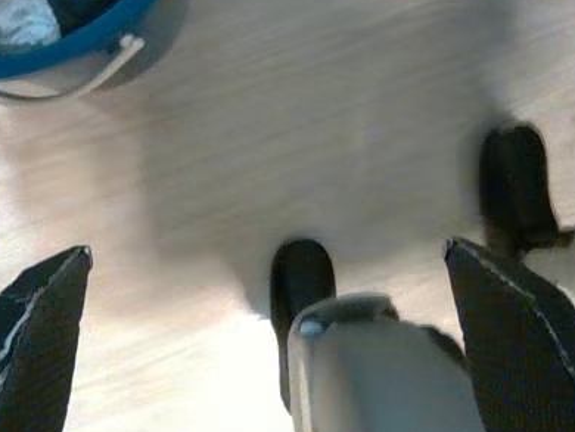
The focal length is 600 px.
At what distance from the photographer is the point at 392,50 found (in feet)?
2.069

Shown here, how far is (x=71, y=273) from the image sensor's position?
0.098 meters

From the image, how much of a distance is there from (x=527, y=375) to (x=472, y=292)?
0.067 feet

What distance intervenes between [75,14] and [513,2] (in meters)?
0.460

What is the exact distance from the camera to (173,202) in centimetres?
60.6

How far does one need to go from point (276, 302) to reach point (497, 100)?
1.032 feet

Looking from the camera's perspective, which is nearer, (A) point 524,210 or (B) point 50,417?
(B) point 50,417

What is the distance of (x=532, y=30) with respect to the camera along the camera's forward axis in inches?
25.51

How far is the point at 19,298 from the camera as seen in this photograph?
8.3cm

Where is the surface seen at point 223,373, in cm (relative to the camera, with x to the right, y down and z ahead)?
(-6.7, 16.1, 62.8)

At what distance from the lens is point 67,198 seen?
0.592 metres

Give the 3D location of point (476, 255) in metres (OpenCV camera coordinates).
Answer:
(0.032, 0.007, 0.106)

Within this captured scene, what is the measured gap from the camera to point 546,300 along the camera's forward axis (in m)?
0.090

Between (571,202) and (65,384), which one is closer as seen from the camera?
(65,384)

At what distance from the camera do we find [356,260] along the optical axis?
2.089 ft

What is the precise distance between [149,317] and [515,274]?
555mm

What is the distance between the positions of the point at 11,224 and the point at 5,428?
1.875 feet

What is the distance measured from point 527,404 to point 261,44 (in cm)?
56.1

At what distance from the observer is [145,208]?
60.1cm

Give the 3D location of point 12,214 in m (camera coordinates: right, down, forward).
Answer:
(-0.279, -0.001, 0.586)
